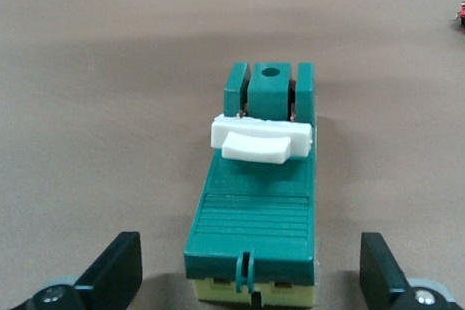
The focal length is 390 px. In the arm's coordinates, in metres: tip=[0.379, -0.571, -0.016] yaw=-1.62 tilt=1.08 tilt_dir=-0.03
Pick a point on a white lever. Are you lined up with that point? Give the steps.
White lever: pixel (261, 140)
Spot straight below the gripper: (249, 256)
Error right in the image ≈ 0.008 m
Error up in the image ≈ 0.019 m
Image right, in the arm's axes = (cos(yaw), sin(yaw)) = (cos(-1.62), sin(-1.62)) = (-0.049, -0.999)
Image up, in the arm's axes = (-sin(yaw), cos(yaw)) = (0.999, -0.049)
Move = error right × image right + error up × image up = 0.008 × (-0.049, -0.999) + 0.019 × (0.999, -0.049) = (0.019, -0.009) m
Goal = tip + move = (0.379, -0.571) + (0.019, -0.009) = (0.398, -0.580) m
Length of the move = √(0.019² + (-0.009)²) = 0.021 m
Lined up (within 0.02 m)? 0.021 ≥ 0.02, so no
